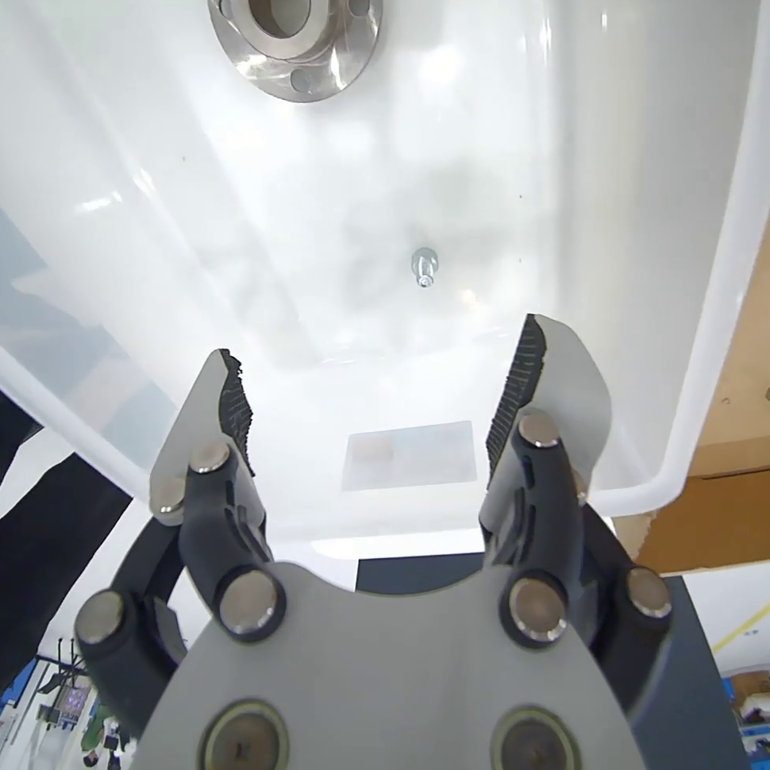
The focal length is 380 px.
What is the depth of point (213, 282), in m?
0.195
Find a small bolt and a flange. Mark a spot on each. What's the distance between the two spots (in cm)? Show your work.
Small bolt: pixel (421, 268), depth ~ 17.7 cm
Flange: pixel (295, 17), depth ~ 11.4 cm
Gap across the image ~ 7.8 cm
Depth gap = 17.7 - 11.4 = 6.3 cm
Total distance = sqrt(gap across the image**2 + depth gap**2) = sqrt(7.8**2 + 6.3**2) = 10.0 cm
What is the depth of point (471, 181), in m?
0.156
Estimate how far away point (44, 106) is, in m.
0.141
